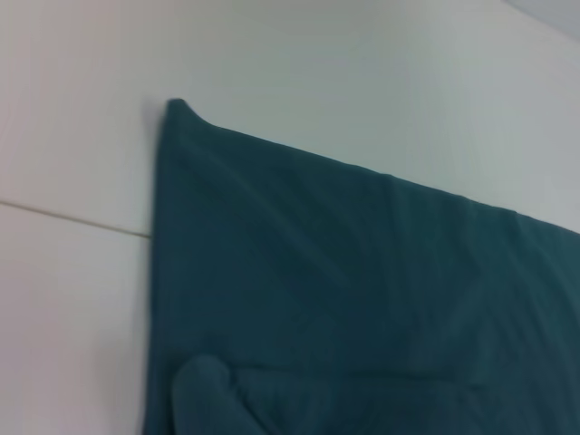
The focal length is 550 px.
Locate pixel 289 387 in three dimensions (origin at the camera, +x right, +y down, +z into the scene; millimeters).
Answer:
(3, 88, 293)

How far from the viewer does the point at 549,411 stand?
0.369 meters

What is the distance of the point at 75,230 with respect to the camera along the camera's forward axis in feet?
0.953

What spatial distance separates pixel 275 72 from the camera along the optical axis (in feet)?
1.512

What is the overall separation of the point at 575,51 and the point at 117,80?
2.543ft

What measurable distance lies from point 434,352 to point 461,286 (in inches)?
2.78

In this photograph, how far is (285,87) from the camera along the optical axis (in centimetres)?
45.5

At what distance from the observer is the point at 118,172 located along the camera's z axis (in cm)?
32.5

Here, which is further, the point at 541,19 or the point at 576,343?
the point at 541,19

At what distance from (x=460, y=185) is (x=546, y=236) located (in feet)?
0.300

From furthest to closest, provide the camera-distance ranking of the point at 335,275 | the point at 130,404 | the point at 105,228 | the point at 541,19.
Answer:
the point at 541,19
the point at 335,275
the point at 105,228
the point at 130,404

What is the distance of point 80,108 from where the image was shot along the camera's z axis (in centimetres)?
34.0

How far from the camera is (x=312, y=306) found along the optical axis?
332mm

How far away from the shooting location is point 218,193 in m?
0.349

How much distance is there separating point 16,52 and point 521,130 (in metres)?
0.505

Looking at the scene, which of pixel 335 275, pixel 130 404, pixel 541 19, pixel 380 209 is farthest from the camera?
pixel 541 19

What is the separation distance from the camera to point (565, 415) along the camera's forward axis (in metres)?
0.376

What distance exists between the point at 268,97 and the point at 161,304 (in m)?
0.212

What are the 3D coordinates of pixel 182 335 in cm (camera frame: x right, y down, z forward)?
(-5.1, 5.8, 28.1)

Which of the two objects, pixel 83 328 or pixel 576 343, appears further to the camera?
pixel 576 343

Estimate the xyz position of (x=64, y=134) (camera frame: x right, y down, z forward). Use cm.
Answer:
(-12.7, -5.0, 32.3)

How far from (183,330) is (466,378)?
0.617 ft

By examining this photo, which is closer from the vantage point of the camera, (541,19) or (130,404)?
(130,404)
